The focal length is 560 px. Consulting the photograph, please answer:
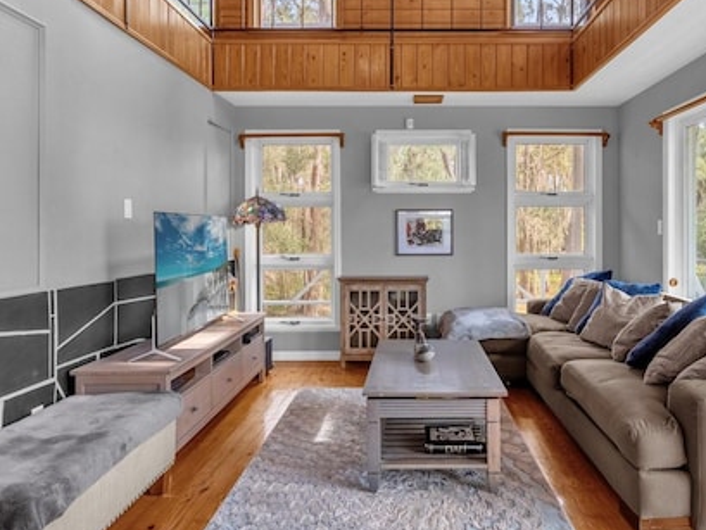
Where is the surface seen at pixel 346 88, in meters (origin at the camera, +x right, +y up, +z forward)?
(-0.05, 1.44, 4.54)

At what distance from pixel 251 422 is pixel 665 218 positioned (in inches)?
129

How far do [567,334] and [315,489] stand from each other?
2246 millimetres

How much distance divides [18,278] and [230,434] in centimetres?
153

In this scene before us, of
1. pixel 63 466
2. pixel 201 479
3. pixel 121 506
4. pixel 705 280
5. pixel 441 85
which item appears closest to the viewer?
pixel 63 466

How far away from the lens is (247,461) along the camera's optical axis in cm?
311

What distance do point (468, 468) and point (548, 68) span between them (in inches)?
128

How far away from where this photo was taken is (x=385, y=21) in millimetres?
5091

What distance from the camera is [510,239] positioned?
16.7 ft

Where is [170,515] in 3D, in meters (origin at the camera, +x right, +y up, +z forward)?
(-0.78, -1.08, 2.61)

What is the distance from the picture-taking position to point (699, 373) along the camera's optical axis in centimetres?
232

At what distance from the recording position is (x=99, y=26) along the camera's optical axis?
3.11 meters

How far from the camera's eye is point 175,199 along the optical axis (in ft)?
13.3

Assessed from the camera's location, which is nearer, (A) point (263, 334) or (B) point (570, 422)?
(B) point (570, 422)

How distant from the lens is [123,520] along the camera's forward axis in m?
2.59

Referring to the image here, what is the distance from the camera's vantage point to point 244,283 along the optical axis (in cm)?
535

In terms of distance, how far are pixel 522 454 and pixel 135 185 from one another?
271cm

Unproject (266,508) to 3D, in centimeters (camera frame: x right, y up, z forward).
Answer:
(-36, -105, 256)

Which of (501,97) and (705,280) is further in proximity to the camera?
(501,97)

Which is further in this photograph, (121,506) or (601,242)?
(601,242)

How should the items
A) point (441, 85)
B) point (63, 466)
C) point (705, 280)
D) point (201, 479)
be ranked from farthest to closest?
point (441, 85) → point (705, 280) → point (201, 479) → point (63, 466)

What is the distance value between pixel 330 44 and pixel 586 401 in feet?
10.9

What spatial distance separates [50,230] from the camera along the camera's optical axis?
109 inches
